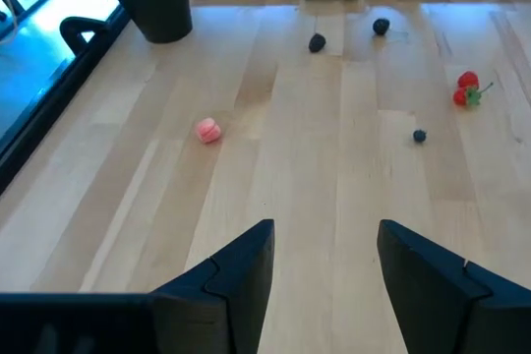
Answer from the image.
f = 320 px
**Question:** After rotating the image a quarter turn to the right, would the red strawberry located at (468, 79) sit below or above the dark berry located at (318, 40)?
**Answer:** below

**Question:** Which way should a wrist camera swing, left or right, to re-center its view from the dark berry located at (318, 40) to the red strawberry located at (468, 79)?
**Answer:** right

